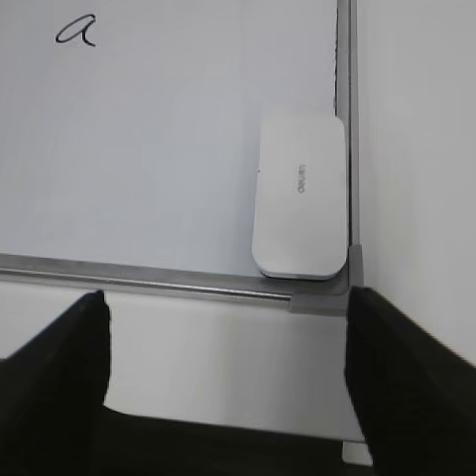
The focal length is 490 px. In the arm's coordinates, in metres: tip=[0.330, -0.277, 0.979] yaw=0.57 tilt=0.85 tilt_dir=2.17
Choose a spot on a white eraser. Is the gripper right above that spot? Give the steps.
White eraser: pixel (301, 196)
Spot straight below the gripper: (230, 393)
Gap right in the image ≈ 0.051 m
Gap up in the image ≈ 0.124 m
Image right, in the arm's axes = (cos(yaw), sin(yaw)) = (cos(0.57), sin(0.57)) = (0.842, 0.540)
Image up, in the arm's axes = (-sin(yaw), cos(yaw)) = (-0.540, 0.842)
Move = gap right * image right + gap up * image up = 0.051 * (0.842, 0.540) + 0.124 * (-0.540, 0.842) = (-0.024, 0.132) m
New position = tip + move = (0.330, -0.277) + (-0.024, 0.132) = (0.306, -0.145) m
Distance to move = sqrt((-0.024)^2 + 0.132^2) = 0.134 m
Lined up (within 0.02 m)? 0.134 >= 0.02, so no
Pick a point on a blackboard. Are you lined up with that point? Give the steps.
Blackboard: pixel (109, 273)
Spot straight below the gripper: (230, 393)
Gap right in the image ≈ -0.086 m
Gap up in the image ≈ 0.084 m
Image right, in the arm's axes = (cos(yaw), sin(yaw)) = (cos(0.57), sin(0.57)) = (0.842, 0.540)
Image up, in the arm's axes = (-sin(yaw), cos(yaw)) = (-0.540, 0.842)
Move = gap right * image right + gap up * image up = -0.086 * (0.842, 0.540) + 0.084 * (-0.540, 0.842) = (-0.118, 0.024) m
New position = tip + move = (0.330, -0.277) + (-0.118, 0.024) = (0.212, -0.253) m
Distance to move = sqrt((-0.118)^2 + 0.024^2) = 0.120 m
Lined up (within 0.02 m)? 0.120 >= 0.02, so no
